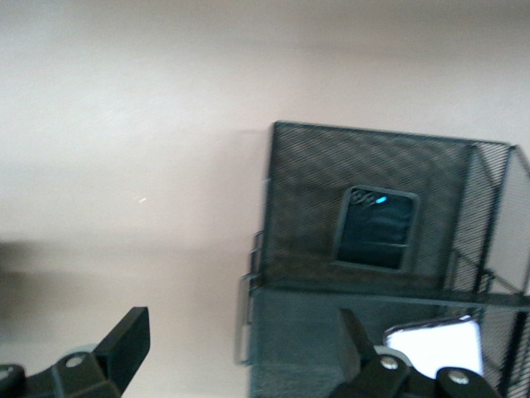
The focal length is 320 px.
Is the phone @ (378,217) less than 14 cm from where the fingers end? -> no
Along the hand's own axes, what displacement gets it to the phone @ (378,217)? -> 12.4 cm right, 2.3 cm up and 16.2 cm forward
